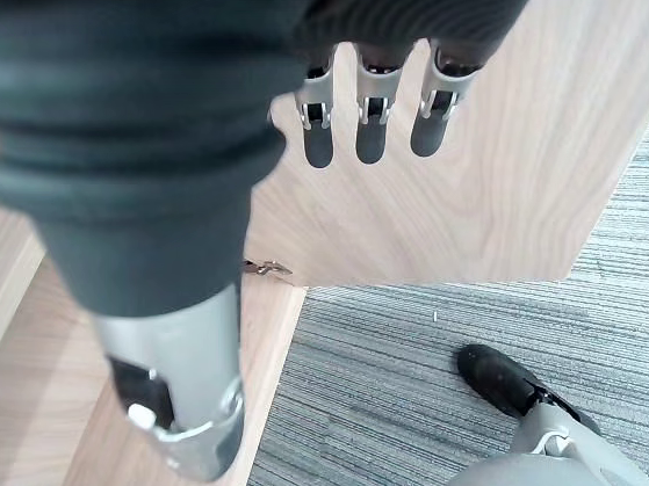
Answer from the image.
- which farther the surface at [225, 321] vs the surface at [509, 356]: the surface at [509, 356]
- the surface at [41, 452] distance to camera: 51.8 centimeters
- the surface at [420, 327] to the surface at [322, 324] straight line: 17.5 centimeters
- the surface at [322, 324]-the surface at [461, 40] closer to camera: the surface at [461, 40]
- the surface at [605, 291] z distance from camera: 56.7 centimeters
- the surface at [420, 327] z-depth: 62.7 centimeters
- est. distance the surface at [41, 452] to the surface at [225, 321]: 68.8 centimeters
